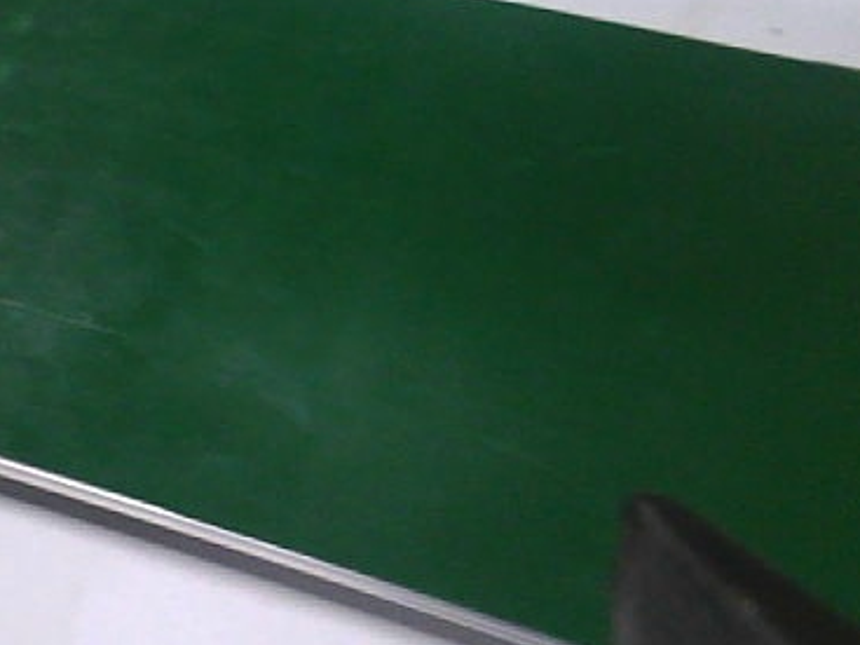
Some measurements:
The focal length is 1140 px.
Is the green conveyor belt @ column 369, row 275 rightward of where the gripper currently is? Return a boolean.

True

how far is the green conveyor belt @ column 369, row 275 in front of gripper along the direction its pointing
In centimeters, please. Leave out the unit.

15.1

